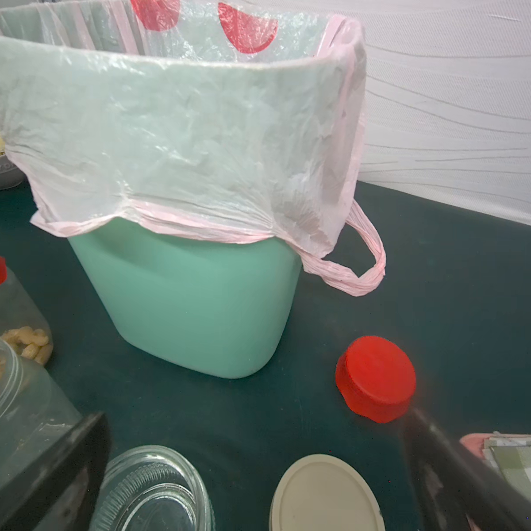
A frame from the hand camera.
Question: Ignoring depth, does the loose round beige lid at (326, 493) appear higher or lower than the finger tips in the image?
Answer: lower

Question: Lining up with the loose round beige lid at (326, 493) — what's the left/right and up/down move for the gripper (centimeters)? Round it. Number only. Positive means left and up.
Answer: -5, -16

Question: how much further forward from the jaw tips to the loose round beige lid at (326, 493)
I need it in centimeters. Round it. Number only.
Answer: 7

